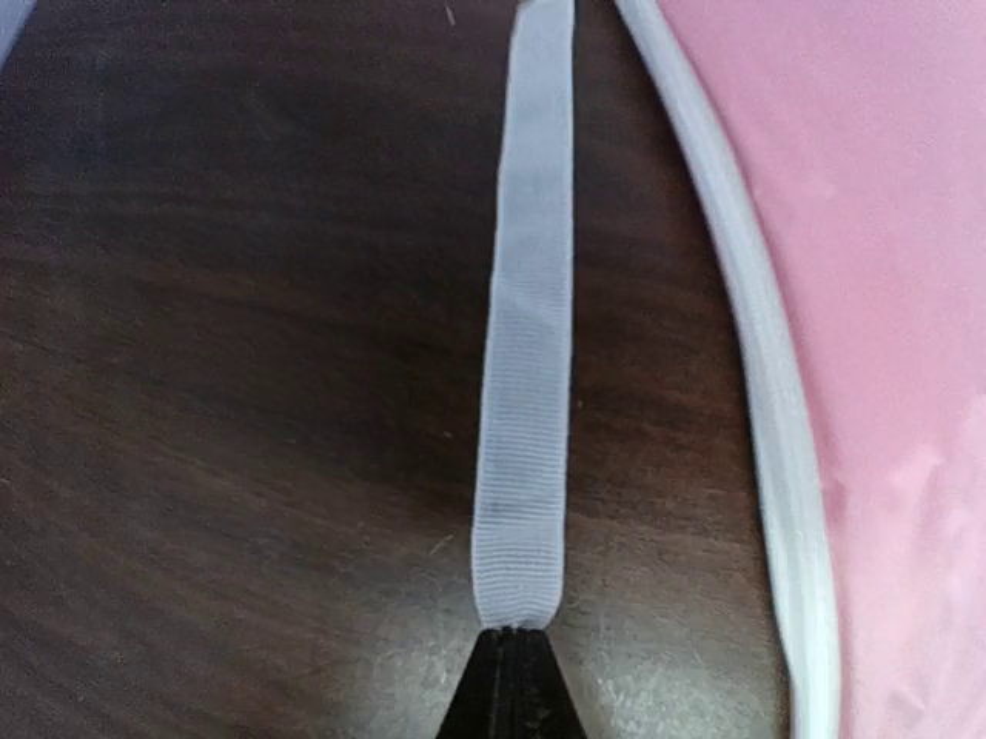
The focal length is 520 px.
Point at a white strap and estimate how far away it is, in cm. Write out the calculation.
Position in the image: (518, 524)
Edges: (491, 312), (571, 315)
Size in the image = sqrt((571 - 491)^2 + (315 - 312)^2) = 80 px
Actual size: about 2.2 cm
Depth = focal length * actual size / size in the image = 520 * 2.2 / 80 = 14.3 cm
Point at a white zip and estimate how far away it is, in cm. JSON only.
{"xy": [792, 511], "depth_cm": 13.7}
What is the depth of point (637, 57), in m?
0.14
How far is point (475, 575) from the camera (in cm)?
14.0
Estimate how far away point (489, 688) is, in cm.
7.1
